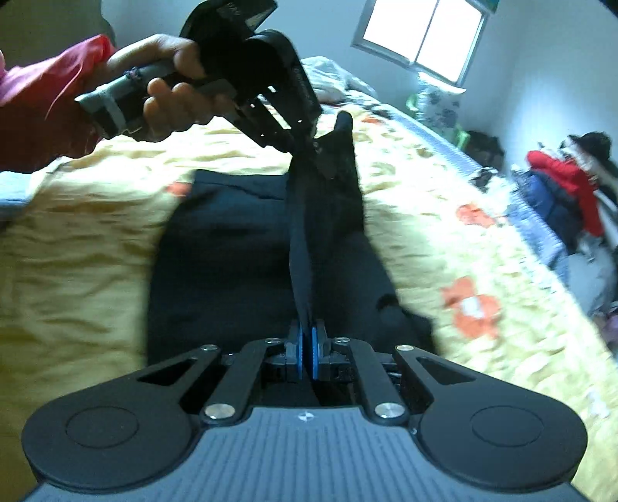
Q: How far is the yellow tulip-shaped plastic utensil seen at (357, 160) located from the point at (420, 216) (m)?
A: yellow tulip-shaped plastic utensil not visible
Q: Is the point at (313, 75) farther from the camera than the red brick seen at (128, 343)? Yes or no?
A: can't see any red brick
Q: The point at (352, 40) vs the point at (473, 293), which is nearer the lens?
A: point at (473, 293)
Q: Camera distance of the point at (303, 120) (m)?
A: 0.173
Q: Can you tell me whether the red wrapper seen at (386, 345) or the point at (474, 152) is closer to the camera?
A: not in view
